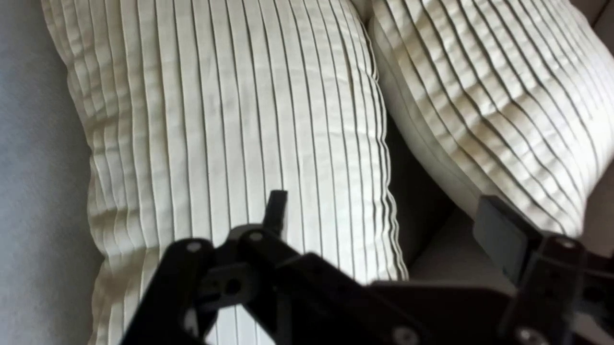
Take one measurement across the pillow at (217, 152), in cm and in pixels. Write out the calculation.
Real size ≈ 24.3 cm
Edges: (91, 170), (384, 129)
Size in the image = sqrt((384 - 91)^2 + (170 - 129)^2) = 296 px
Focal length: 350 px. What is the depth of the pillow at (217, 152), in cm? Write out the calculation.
Depth = focal length * real size / size in the image = 350 * 24.3 / 296 = 28.7 cm
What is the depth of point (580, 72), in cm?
30.9
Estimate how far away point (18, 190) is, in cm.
31.7
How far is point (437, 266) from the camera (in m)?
0.400
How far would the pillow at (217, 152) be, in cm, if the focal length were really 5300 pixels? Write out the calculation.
Depth = focal length * real size / size in the image = 5300 * 24.3 / 296 = 435.1 cm
